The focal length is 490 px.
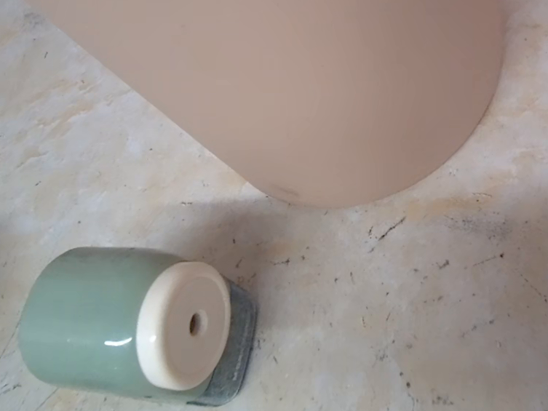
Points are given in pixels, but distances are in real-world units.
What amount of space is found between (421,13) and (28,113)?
0.365 m

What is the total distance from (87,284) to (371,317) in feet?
0.422

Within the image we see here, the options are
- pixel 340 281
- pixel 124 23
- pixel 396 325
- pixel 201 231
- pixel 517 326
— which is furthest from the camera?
pixel 201 231

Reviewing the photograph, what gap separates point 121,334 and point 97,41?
102 millimetres

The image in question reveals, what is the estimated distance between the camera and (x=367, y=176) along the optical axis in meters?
0.251

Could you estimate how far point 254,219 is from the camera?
30.6cm

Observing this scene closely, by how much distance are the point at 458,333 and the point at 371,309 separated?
4.6cm

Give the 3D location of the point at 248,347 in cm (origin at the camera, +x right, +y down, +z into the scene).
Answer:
(-1.0, 6.9, 26.6)

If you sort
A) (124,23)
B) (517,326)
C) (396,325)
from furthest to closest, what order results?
(396,325), (517,326), (124,23)

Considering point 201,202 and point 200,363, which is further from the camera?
point 201,202

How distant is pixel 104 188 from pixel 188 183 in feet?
0.222

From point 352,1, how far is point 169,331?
13.6 cm

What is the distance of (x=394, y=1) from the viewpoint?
0.172 meters

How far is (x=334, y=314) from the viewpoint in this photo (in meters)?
0.258

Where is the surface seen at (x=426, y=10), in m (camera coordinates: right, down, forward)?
(0.060, -0.072, 0.183)

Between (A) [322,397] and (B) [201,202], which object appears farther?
(B) [201,202]

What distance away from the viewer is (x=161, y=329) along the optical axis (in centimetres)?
20.5

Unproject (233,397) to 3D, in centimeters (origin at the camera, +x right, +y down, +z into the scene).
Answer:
(-1.7, 9.1, 26.1)

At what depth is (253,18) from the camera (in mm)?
161

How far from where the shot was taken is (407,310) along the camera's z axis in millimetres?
241

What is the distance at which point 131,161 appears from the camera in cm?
37.5

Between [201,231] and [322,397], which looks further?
[201,231]

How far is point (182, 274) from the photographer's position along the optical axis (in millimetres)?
215
